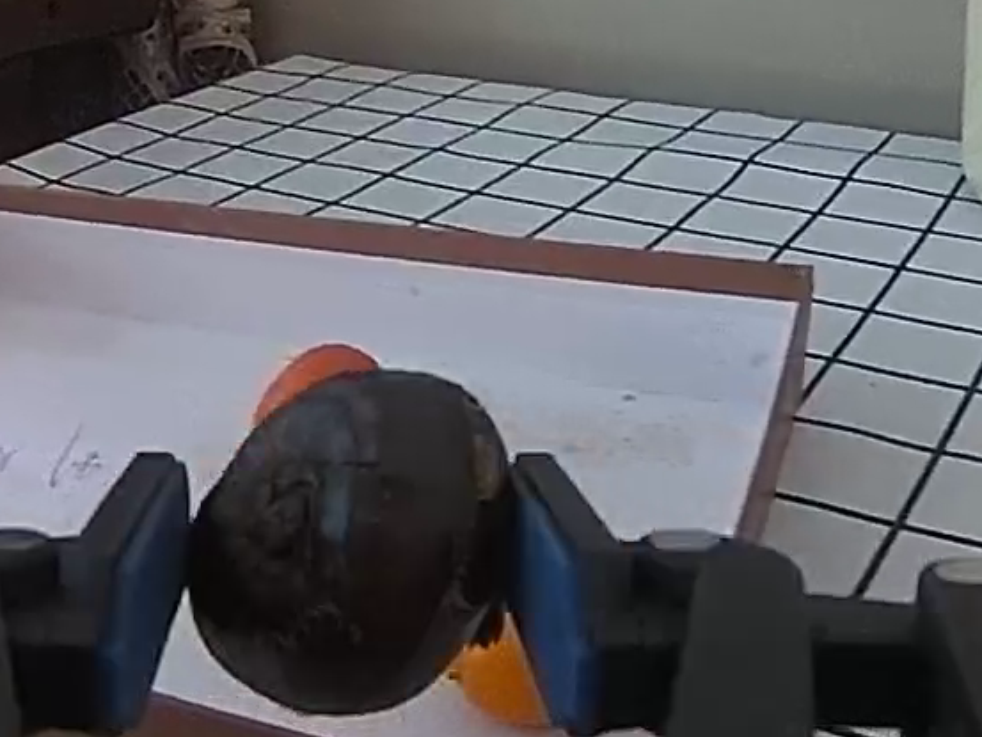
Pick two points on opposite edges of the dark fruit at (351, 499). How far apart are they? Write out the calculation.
True size ≈ 3.5 cm
Edges: (351, 375), (351, 713)
Size in the image = 713 - 375 = 338 px
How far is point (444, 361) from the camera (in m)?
0.409
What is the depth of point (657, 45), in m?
0.705
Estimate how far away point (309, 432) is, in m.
0.134
